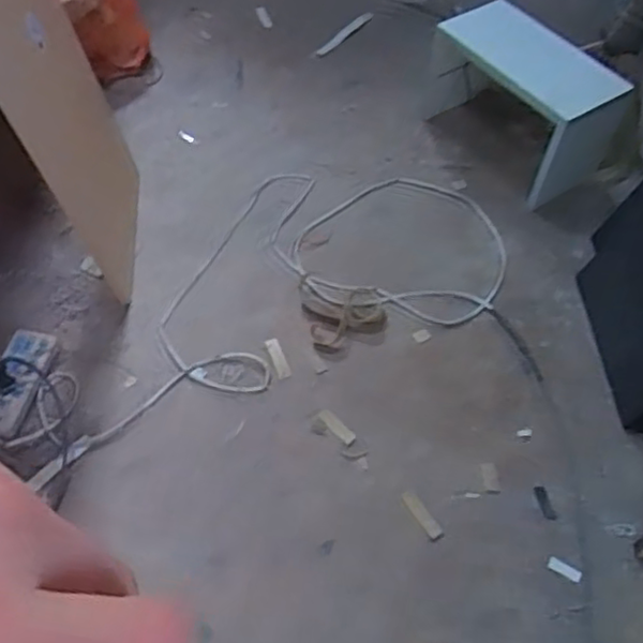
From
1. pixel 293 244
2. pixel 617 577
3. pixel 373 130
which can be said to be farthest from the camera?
pixel 373 130

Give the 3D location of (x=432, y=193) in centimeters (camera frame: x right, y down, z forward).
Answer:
(23.6, -27.3, 155.0)

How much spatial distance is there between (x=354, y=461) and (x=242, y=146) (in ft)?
2.53

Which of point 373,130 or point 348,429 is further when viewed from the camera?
point 373,130

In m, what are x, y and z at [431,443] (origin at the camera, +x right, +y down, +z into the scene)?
(0.180, 0.200, 1.210)

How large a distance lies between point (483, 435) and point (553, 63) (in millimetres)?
778

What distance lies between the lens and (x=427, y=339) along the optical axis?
1325 millimetres

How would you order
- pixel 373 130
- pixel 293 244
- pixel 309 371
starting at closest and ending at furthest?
pixel 309 371 < pixel 293 244 < pixel 373 130

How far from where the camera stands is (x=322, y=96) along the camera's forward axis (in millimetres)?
1701

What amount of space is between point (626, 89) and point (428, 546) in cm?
90.4

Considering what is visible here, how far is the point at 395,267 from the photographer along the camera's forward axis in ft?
4.58

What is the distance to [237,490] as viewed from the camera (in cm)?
117.4

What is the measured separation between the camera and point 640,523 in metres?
1.13

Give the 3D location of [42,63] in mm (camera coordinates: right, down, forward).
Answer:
(-444, -410, 1133)

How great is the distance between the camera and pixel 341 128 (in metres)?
1.65

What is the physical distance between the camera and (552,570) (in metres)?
1.10

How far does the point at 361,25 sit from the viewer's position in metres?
1.77

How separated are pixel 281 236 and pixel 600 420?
684 mm

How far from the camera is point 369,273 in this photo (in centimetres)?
139.2

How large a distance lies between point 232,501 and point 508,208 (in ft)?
2.70

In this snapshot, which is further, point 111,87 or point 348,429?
point 111,87

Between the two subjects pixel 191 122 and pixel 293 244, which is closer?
pixel 293 244

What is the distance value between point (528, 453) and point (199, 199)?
822mm
